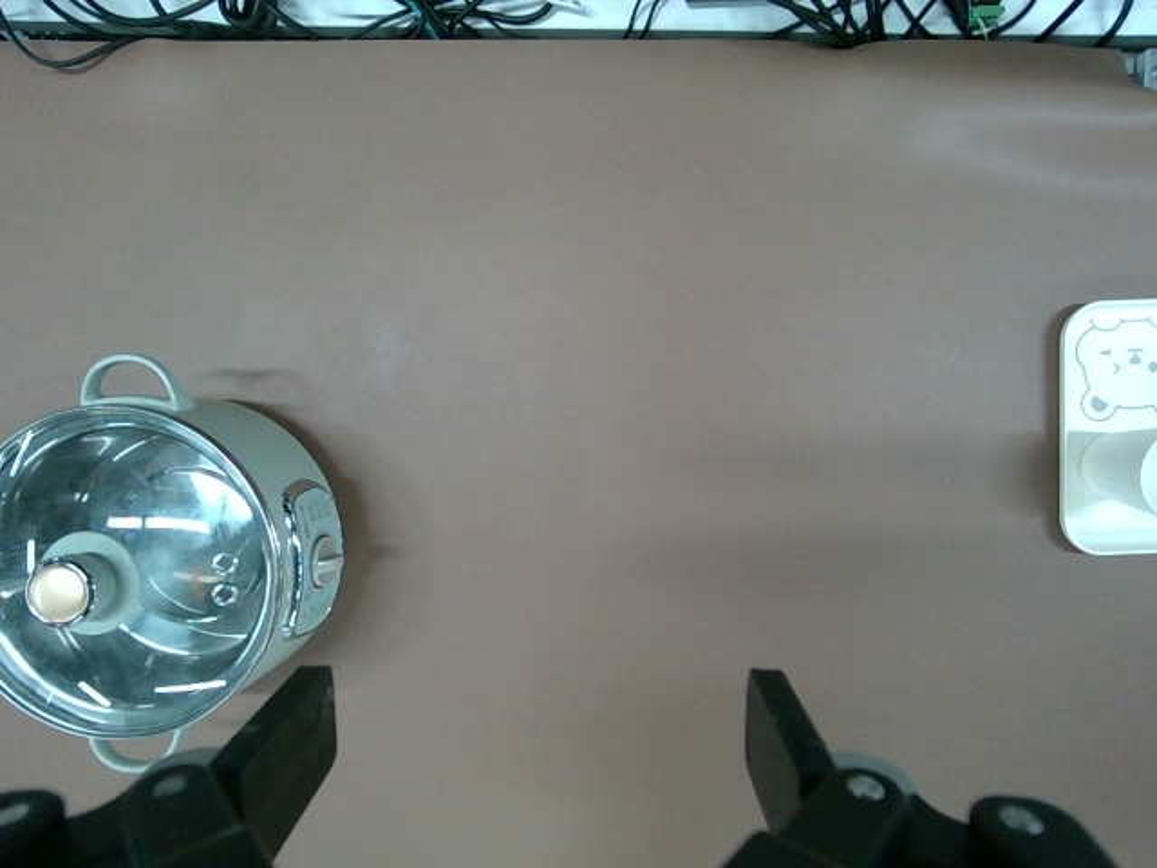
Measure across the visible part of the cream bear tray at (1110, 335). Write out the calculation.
Actual size ≈ 22.1 cm
Opposite edges: (1108, 301), (1108, 554)
Size in pixels = 554 − 301 = 253 px
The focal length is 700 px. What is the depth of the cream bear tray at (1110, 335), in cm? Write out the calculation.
Depth = focal length × actual size / size in pixels = 700 × 22.1 / 253 = 61.1 cm
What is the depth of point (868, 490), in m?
0.618
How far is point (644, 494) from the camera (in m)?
0.621
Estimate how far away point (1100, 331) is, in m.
0.606
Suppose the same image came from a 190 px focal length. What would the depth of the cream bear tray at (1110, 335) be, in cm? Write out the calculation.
Depth = focal length × actual size / size in pixels = 190 × 22.1 / 253 = 16.6 cm
